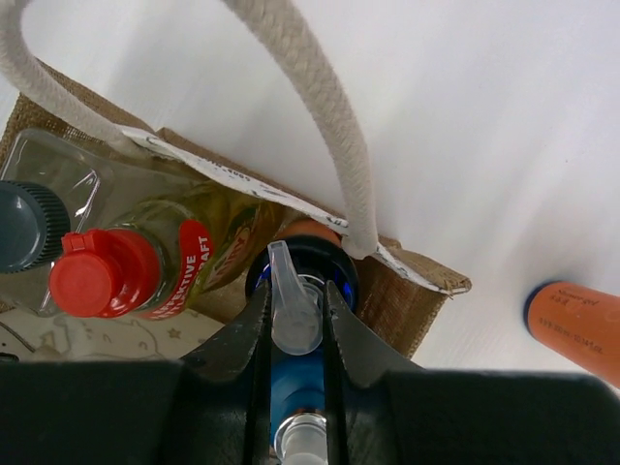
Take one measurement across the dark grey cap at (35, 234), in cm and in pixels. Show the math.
Physical size ≈ 3.2 cm
Opposite edges: (35, 183), (35, 267)
Apparent size = 267 - 183 = 84 px
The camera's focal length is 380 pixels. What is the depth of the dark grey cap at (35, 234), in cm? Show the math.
Distance = focal length · physical size / apparent size = 380 · 3.2 / 84 = 14.5 cm
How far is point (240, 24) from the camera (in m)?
0.30
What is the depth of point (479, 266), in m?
0.32
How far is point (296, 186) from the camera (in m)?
0.31
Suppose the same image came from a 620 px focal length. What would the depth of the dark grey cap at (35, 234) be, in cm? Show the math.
Distance = focal length · physical size / apparent size = 620 · 3.2 / 84 = 23.6 cm
